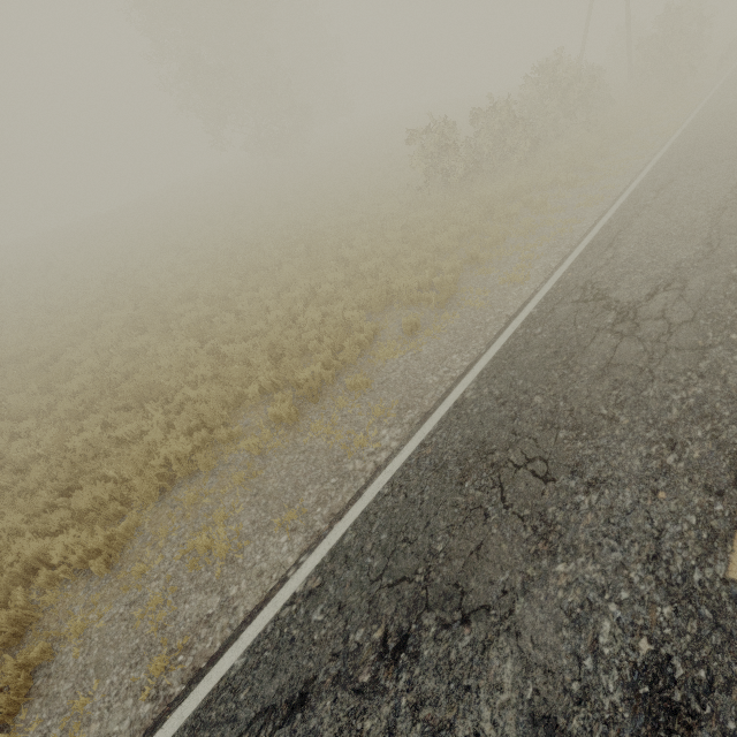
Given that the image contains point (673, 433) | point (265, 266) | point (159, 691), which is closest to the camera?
point (159, 691)

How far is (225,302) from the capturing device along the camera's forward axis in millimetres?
12078

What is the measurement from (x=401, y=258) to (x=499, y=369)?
5940 millimetres

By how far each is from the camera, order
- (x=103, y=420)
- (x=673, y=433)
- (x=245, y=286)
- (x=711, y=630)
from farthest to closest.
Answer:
(x=245, y=286), (x=103, y=420), (x=673, y=433), (x=711, y=630)

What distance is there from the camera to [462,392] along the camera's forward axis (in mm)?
6250

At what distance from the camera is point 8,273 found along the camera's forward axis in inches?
922

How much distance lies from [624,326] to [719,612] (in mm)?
4499

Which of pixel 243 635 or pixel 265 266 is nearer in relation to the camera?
pixel 243 635

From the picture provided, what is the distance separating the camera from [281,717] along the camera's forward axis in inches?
136

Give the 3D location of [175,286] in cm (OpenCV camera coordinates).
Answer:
(-733, -313, 1400)

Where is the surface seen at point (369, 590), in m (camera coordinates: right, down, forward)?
(0.01, 2.49, 4.14)

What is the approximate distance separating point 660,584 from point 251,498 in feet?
16.9

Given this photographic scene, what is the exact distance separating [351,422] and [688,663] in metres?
4.82

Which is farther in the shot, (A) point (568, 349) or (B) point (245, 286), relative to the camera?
(B) point (245, 286)

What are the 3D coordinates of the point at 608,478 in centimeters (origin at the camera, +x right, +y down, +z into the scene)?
(287, 132, 441)

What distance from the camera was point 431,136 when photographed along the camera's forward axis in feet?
48.6

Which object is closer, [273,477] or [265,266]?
[273,477]

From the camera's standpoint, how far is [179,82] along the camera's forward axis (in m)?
29.5

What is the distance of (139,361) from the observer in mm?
9883
